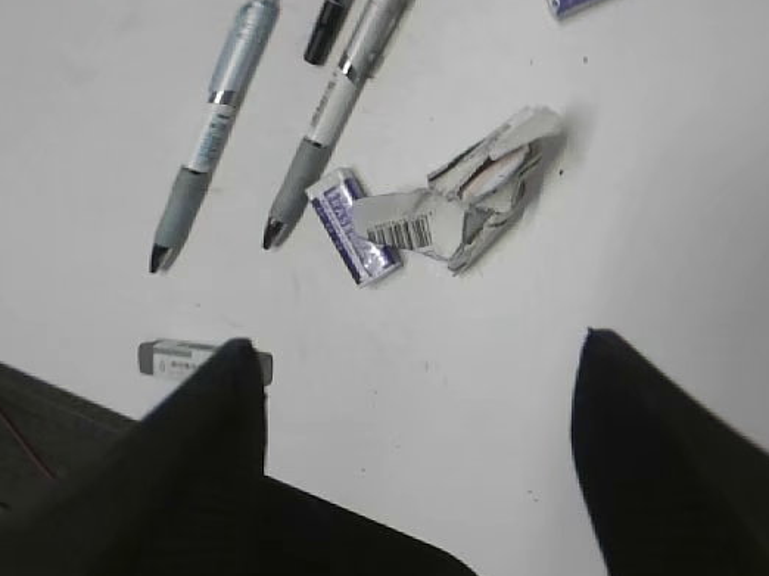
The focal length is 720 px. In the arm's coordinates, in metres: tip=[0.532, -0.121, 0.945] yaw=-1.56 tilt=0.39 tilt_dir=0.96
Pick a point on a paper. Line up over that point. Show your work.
Paper: pixel (489, 186)
Spot straight below the gripper: (553, 219)
Gap right in the image ≈ -0.024 m
Gap up in the image ≈ 0.014 m
Image right, in the arm's axes = (cos(yaw), sin(yaw)) = (cos(-1.56), sin(-1.56)) = (0.011, -1.000)
Image up, in the arm's axes = (-sin(yaw), cos(yaw)) = (1.000, 0.011)
Move = gap right · image right + gap up · image up = -0.024 · (0.011, -1.000) + 0.014 · (1.000, 0.011) = (0.014, 0.024) m
Target = tip + move = (0.532, -0.121) + (0.014, 0.024) = (0.546, -0.097) m
Length of the move = √(0.014² + 0.024²) = 0.028 m
Lined up before moving (within 0.02 m)? 0.028 ≥ 0.02, so no
